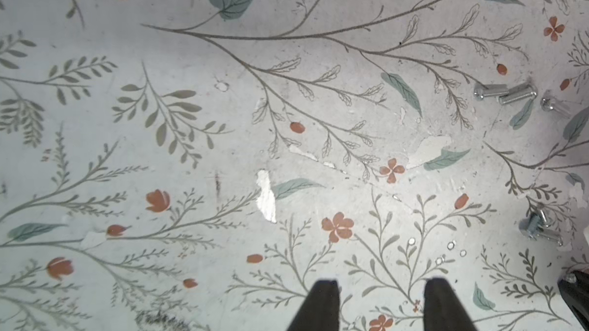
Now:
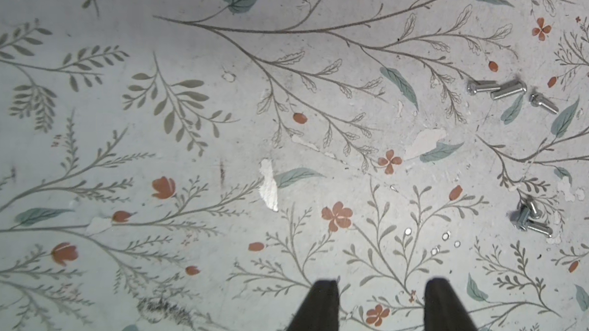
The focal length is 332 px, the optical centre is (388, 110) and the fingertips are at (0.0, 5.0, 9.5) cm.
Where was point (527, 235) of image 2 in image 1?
[537, 243]
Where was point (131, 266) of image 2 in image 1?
[128, 279]
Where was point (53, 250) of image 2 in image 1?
[48, 264]
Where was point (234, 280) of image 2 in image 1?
[233, 292]
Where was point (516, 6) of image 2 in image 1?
[526, 5]
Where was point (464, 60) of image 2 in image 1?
[470, 63]
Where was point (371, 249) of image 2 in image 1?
[373, 260]
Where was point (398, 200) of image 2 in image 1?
[401, 209]
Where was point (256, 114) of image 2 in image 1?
[251, 124]
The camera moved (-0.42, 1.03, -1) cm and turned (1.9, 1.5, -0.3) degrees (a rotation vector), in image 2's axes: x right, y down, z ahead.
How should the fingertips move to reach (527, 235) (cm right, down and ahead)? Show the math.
Match in image 1: (537, 243)
Lens distortion: small
Corrected for the turn = (537, 243) rotated by (-1.9, -1.5, 0.3) degrees = (528, 255)
Disparity in y = 255 − 235 = 20 px
Pixels from centre = 255 − 110 = 145 px
Depth = (focal length × move down − pixels from centre × move ahead) / disparity = (332 × 1.03 − 145 × (-1)) / 20 = (341.96 − (-145)) / 20 = 486.96 / 20 = 24.3 cm
Right of the camera ≈ 10.3 cm
Down from the camera ≈ 8.7 cm
Offset = (right, down, depth) − fingertips = (10.3, 8.7, 24.3) − (0.0, 5.0, 9.5) = (10.3, 3.7, 14.8) cm
Would closing now pinch that exact spot? no
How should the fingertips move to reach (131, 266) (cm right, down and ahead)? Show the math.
Match in image 1: (128, 279)
Lens distortion: small
Corrected for the turn = (128, 279) rotated by (-1.9, -1.5, 0.3) degrees = (108, 296)
Disparity in y = 296 − 266 = 30 px
Pixels from centre = 296 − 110 = 186 px
Depth = (focal length × move down − pixels from centre × move ahead) / disparity = (332 × 1.03 − 186 × (-1)) / 30 = (341.96 − (-186)) / 30 = 527.96 / 30 = 17.6 cm
Right of the camera ≈ -13.6 cm
Down from the camera ≈ 7.8 cm
Offset = (right, down, depth) − fingertips = (-13.6, 7.8, 17.6) − (0.0, 5.0, 9.5) = (-13.6, 2.8, 8.1) cm
Would closing now pinch that exact spot? no
